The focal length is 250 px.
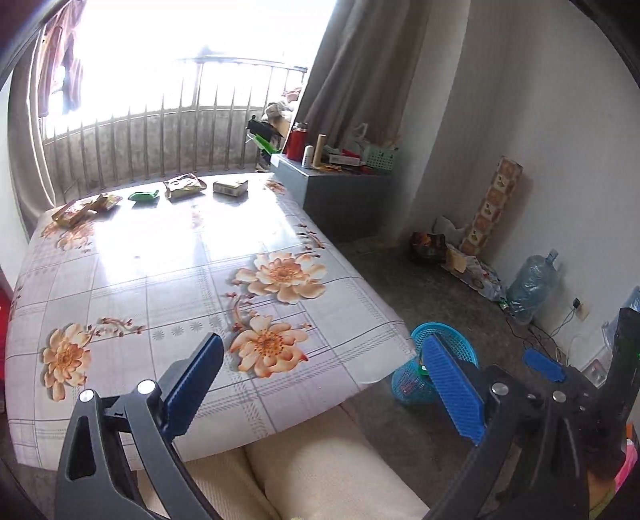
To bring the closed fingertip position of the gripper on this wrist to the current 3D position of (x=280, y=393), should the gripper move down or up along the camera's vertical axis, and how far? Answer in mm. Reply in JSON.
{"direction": "down", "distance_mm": 89}

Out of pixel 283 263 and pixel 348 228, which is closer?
pixel 283 263

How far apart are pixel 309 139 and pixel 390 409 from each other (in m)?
1.191

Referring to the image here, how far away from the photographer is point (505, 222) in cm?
129.2

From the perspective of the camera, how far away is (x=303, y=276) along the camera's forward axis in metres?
0.365

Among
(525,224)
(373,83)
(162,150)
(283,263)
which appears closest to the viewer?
(283,263)

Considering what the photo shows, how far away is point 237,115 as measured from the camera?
5.624 feet

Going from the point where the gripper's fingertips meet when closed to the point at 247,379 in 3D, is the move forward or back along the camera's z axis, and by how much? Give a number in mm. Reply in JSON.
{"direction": "forward", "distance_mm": 98}

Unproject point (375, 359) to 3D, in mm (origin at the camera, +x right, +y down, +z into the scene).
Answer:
(67, 106, 276)

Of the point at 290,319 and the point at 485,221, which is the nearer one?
the point at 290,319

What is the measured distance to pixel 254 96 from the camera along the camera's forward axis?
1.665 m

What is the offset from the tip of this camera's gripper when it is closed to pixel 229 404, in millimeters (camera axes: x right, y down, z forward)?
(-87, 96, 72)

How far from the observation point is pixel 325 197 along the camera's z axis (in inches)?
42.15

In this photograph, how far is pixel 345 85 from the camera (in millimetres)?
1011

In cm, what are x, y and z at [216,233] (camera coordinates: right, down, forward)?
(-18.3, -6.6, 40.8)

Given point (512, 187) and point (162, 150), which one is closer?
point (512, 187)

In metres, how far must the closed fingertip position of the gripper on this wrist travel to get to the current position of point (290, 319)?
0.176

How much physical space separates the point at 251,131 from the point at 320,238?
1.431m

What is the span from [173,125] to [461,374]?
2229 millimetres

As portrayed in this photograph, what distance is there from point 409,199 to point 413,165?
0.648ft

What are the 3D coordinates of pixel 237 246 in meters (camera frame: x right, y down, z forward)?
(-0.136, -0.039, 0.391)

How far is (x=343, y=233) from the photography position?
1.298m

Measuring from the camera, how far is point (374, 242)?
4.699 feet

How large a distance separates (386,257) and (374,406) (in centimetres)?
83.7

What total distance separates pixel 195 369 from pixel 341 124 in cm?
143.2

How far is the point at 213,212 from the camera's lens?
45.9 cm

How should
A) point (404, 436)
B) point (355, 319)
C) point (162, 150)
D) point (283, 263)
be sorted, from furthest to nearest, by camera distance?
1. point (162, 150)
2. point (404, 436)
3. point (283, 263)
4. point (355, 319)
